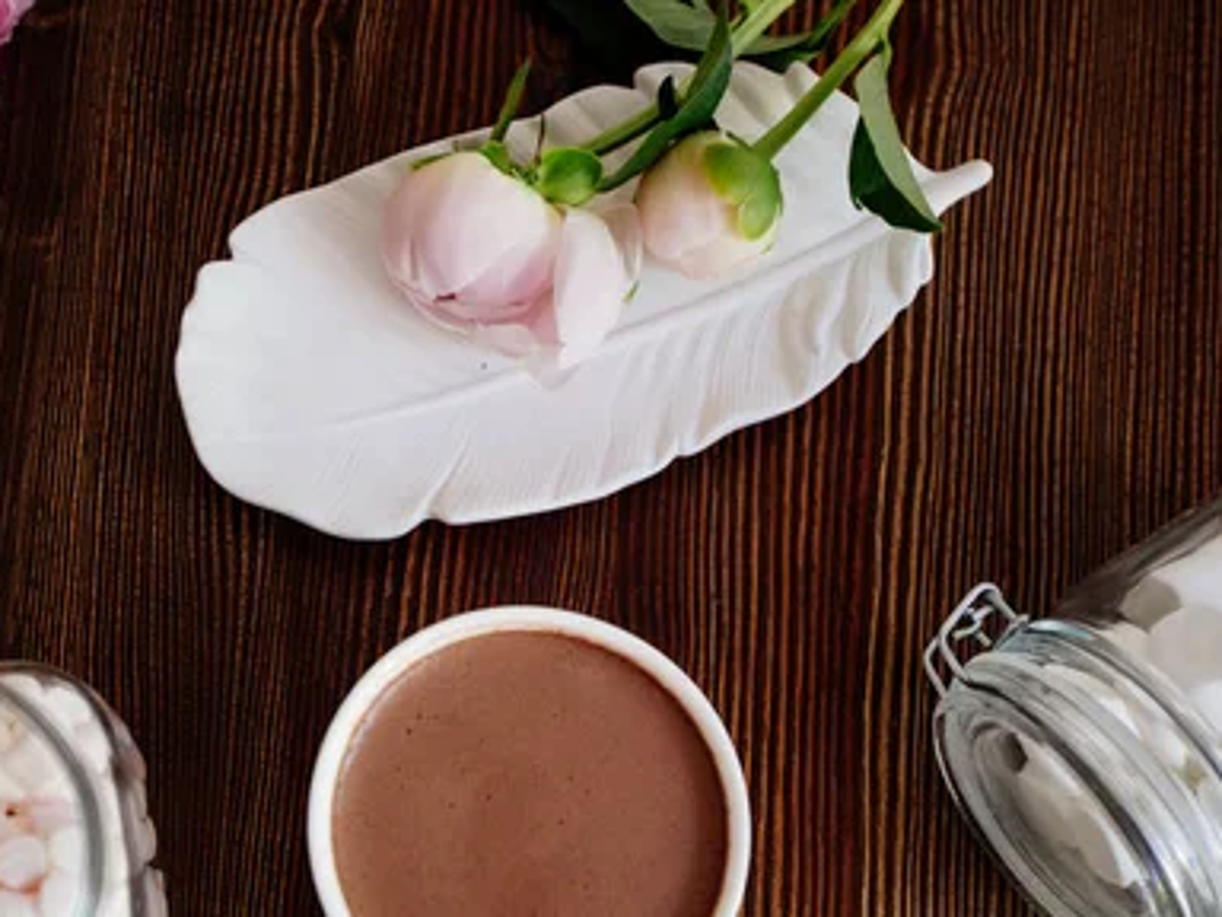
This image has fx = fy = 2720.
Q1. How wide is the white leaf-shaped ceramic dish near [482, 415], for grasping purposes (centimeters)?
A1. My estimate is 8.0 centimeters.

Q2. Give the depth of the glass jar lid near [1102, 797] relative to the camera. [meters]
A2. Looks like 0.538 meters.

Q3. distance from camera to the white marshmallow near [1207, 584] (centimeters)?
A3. Depth: 54.5 centimeters.

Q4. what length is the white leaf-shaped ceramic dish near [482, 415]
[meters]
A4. Around 0.177 meters, longest side.

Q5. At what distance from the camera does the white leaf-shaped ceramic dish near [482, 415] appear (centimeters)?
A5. 57.8 centimeters or so.

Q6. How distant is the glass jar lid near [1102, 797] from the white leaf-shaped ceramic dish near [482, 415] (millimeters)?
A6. Just about 151 millimeters.

